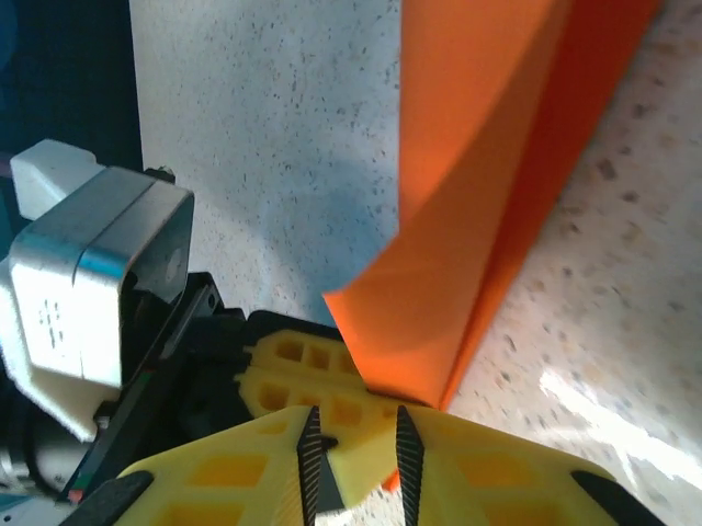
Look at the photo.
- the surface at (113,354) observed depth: 9.8 centimeters.
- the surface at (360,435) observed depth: 12.9 centimeters.
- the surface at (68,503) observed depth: 11.3 centimeters.
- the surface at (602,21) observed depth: 8.6 centimeters.
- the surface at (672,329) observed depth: 8.7 centimeters.
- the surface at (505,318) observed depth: 12.1 centimeters.
